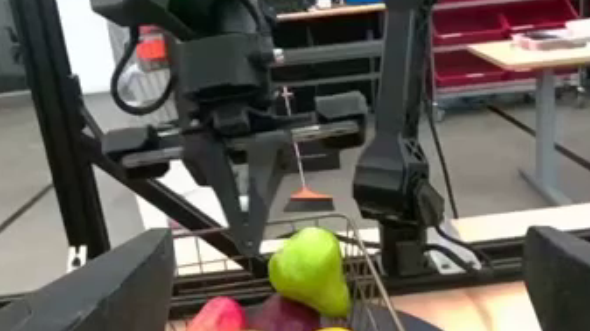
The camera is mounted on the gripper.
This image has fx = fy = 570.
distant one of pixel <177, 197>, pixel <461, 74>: pixel <461, 74>
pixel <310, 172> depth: 3.5 m
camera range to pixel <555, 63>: 2.3 m
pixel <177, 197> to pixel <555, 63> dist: 2.1 m
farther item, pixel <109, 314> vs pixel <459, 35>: pixel <459, 35>
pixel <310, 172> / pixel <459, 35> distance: 1.5 m
